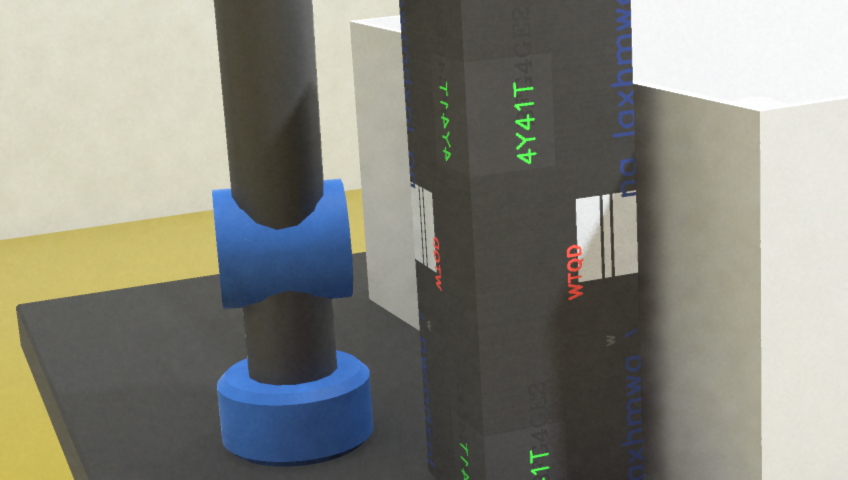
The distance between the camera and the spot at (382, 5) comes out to 170.8 inches.
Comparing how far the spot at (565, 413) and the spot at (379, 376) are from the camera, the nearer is the spot at (565, 413).
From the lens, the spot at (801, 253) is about 22.6 inches away.
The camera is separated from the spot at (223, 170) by 168.1 inches.
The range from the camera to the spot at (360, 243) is 150.7 inches.
